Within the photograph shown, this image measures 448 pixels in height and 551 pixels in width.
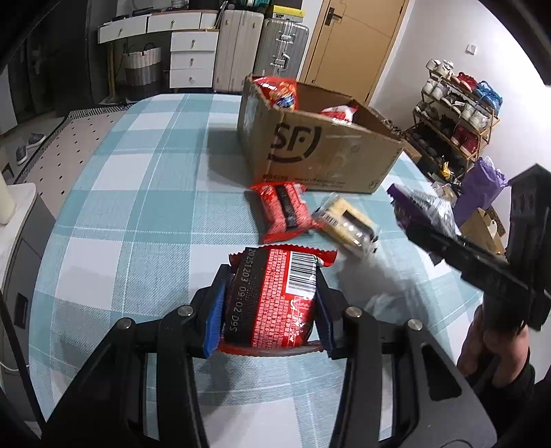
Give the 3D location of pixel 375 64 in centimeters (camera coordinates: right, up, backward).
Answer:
(120.8, 172.7, -173.9)

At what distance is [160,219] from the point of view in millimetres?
208

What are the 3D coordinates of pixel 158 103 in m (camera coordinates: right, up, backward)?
(-0.252, 0.256, -0.385)

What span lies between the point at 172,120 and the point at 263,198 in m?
0.264

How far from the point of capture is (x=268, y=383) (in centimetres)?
13.1

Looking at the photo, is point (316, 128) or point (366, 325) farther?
point (316, 128)

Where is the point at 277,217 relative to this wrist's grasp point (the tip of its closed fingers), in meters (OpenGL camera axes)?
(0.008, 0.033, -0.080)

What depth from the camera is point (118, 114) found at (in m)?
1.133

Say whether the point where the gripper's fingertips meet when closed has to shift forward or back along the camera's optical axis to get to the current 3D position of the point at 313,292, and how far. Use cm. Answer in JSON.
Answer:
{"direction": "back", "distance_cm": 3.6}

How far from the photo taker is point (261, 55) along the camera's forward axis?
1.247m

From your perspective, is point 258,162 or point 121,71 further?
point 121,71

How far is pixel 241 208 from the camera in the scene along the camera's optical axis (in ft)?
0.790

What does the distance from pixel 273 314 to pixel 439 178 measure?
1.331 m

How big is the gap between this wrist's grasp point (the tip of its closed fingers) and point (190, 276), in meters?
0.087

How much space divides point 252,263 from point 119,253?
15.6 centimetres

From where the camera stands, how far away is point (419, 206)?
6.02 inches

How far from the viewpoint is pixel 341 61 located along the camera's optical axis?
173.1 centimetres

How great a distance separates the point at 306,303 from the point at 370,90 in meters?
2.760

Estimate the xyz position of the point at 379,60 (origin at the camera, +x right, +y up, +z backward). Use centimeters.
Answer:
(125.0, 177.2, -169.1)

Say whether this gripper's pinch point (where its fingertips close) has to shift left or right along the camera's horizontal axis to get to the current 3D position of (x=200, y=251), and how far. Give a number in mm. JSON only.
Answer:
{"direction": "left", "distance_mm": 66}

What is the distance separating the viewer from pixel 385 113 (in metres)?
1.998

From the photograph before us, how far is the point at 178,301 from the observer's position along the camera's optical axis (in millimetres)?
160

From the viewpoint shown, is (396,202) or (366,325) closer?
(366,325)

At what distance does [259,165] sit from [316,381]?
22.8cm

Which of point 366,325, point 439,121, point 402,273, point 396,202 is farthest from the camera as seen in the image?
point 439,121

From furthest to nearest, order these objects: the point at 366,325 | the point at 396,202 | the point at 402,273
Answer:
the point at 402,273 → the point at 396,202 → the point at 366,325

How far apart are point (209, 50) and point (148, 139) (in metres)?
1.396
